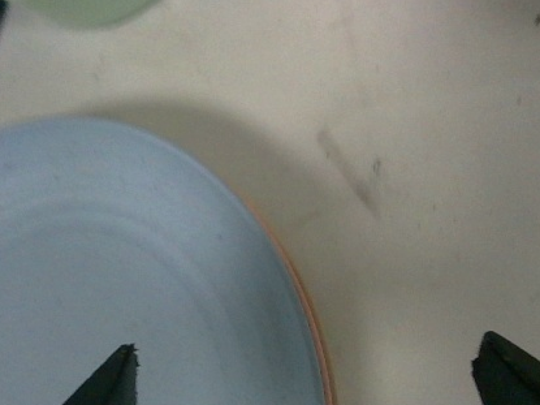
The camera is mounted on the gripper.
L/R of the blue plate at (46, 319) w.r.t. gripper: Left
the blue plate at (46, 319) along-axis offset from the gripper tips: 96 mm
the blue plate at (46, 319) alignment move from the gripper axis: 91 mm to the left and 73 mm down
